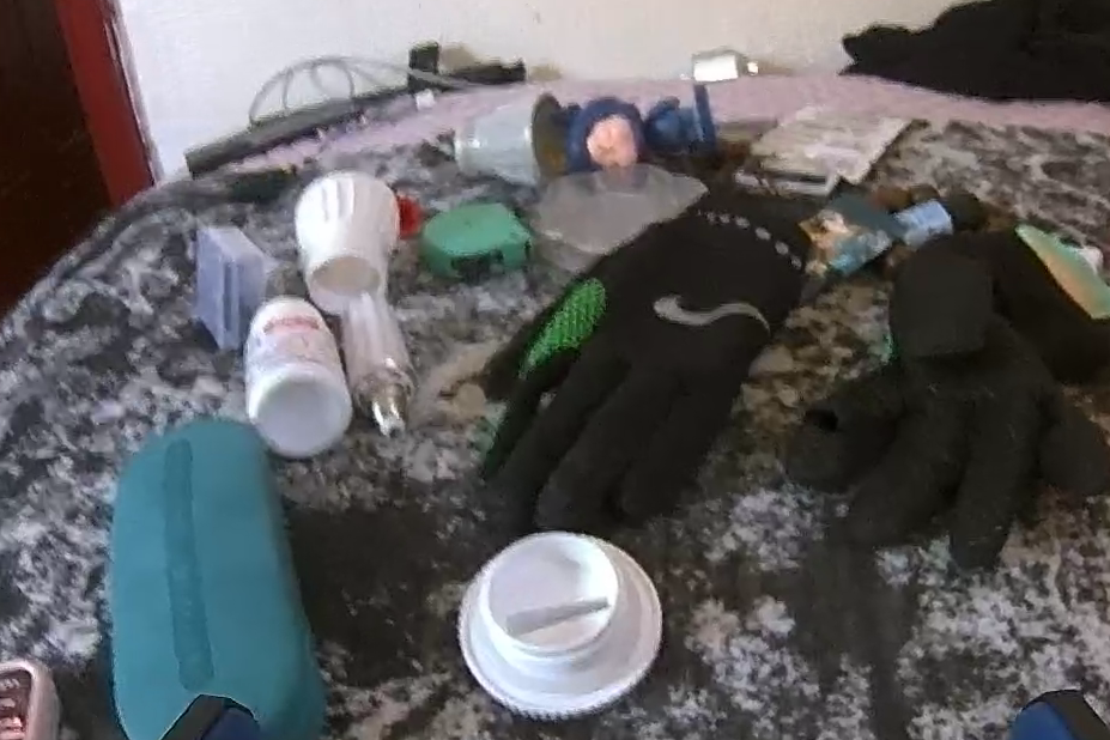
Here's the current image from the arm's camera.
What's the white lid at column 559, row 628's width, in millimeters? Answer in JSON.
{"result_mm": 66}

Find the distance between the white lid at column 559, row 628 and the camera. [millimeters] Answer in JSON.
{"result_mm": 235}

